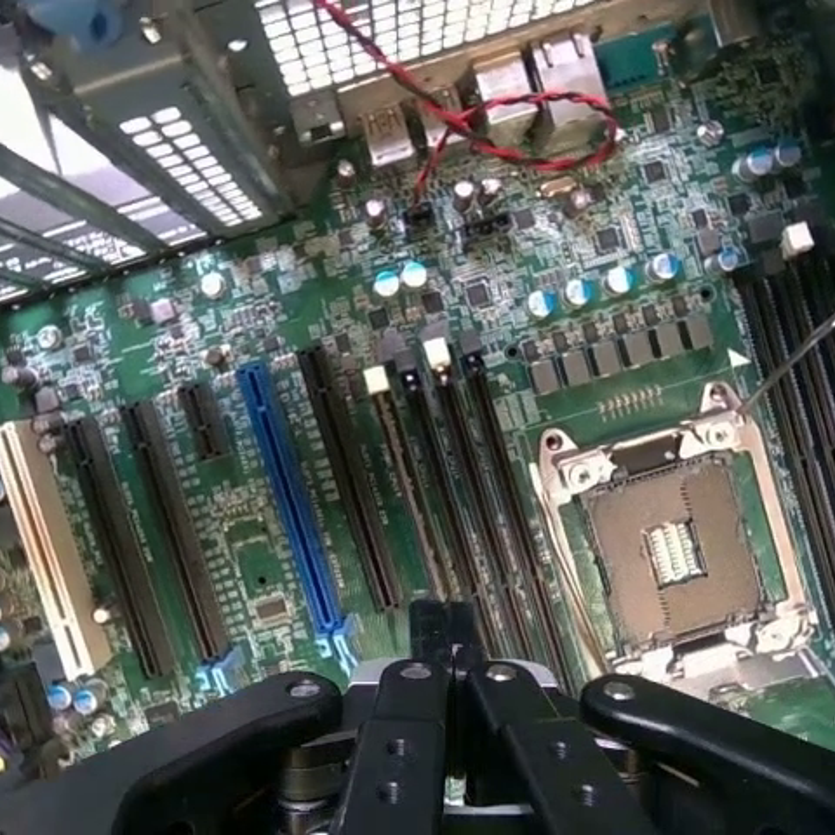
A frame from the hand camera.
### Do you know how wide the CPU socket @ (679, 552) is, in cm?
about 7.8 centimetres

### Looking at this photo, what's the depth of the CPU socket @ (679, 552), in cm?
about 22.7 centimetres

